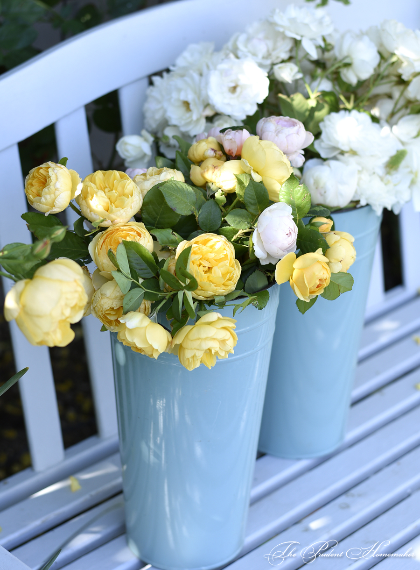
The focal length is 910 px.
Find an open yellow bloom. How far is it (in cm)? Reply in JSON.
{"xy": [50, 302], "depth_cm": 83.8}
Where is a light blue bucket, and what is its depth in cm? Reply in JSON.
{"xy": [318, 356], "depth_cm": 124.4}
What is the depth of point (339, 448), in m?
1.328
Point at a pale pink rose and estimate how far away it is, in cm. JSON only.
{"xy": [285, 137], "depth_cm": 101.5}
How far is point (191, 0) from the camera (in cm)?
126.0
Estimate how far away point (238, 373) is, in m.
1.032
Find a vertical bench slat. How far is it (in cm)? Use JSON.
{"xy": [91, 326], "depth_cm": 126.3}
